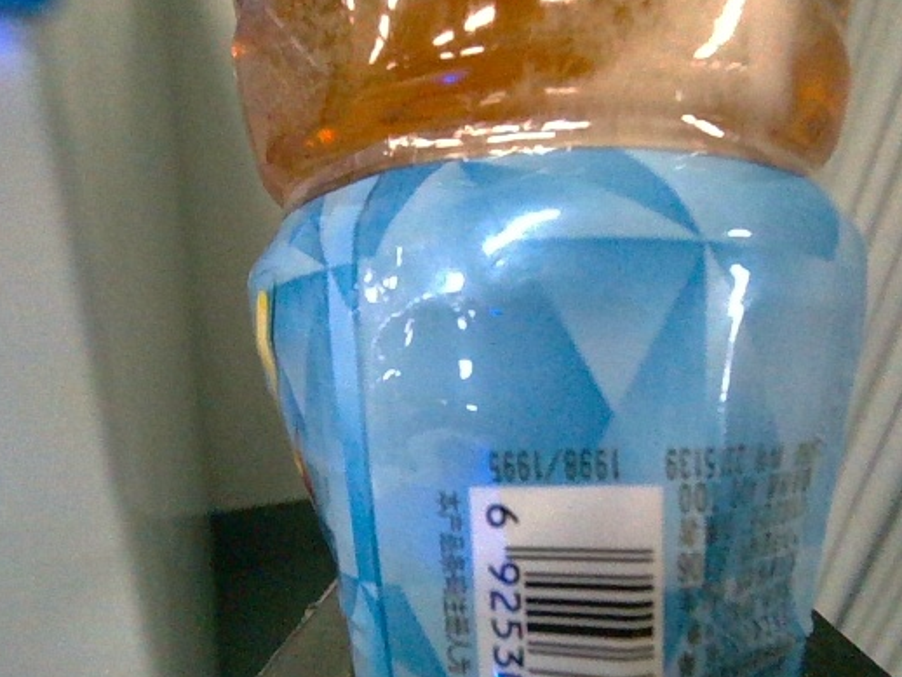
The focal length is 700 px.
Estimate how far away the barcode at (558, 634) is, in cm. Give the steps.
Actual span ≈ 1.7 cm
Opposite edges: (478, 636), (660, 633)
Apparent span = √((660 − 478)² + (636 − 633)²) = 182 px
Depth = focal length × actual span / apparent span = 700 × 1.7 / 182 = 6.5 cm
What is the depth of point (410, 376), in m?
0.065
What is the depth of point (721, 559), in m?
0.066
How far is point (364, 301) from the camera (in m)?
0.066
